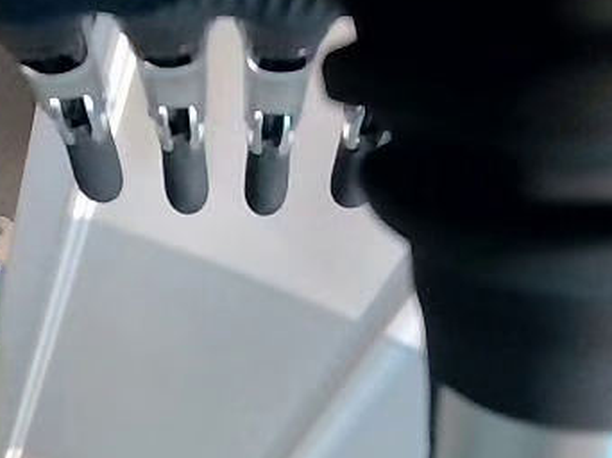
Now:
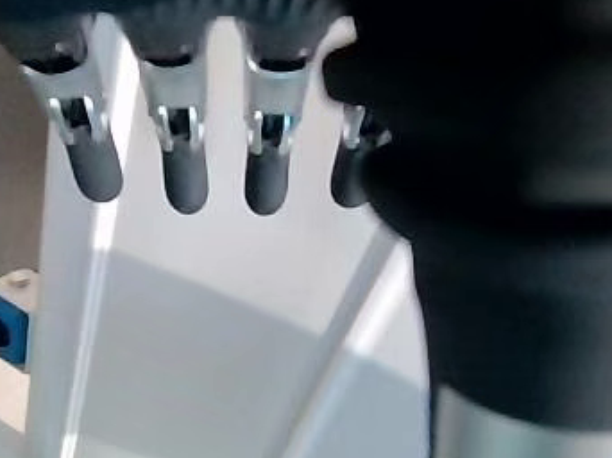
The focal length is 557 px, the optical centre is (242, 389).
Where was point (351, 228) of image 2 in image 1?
hidden
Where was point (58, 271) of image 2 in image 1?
[36, 207]
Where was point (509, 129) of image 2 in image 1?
on the gripper
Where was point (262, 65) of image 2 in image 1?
on the gripper
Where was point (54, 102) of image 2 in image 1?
on the gripper
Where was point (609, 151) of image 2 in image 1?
on the gripper
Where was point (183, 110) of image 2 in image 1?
on the gripper
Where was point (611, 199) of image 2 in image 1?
on the gripper
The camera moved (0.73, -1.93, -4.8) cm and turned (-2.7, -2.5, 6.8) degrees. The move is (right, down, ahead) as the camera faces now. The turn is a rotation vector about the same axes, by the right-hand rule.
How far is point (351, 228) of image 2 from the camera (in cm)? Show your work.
Match in image 1: hidden, so can't triangulate
Depth by eye ≈ 19.1 cm
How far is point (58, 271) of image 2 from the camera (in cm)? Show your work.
Match in image 1: (36, 207)
Lens distortion: small
With the camera's turn undone = (36, 207) rotated by (2.7, 2.5, -6.8) degrees = (39, 205)
Parallax in y = 205 − 271 = -66 px
Pixels from centre = 205 − 389 = -184 px
Depth = (focal length × move down − pixels from centre × move ahead) / parallax = (557 × (-1.93) − (-184) × (-4.8)) / (-66) = (-1075.01 − 883.2) / (-66) = -1958.21 / (-66) = 29.7 cm
